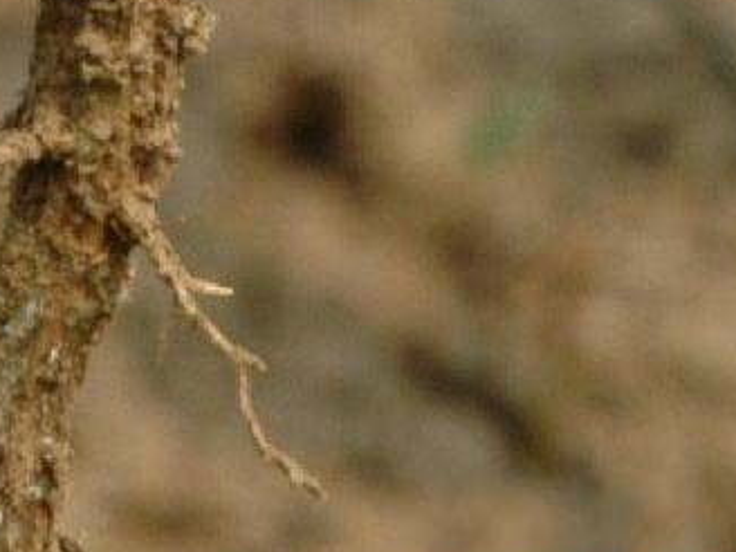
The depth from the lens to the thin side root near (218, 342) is 21.9 cm.
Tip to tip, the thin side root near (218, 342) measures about 2.2 cm.
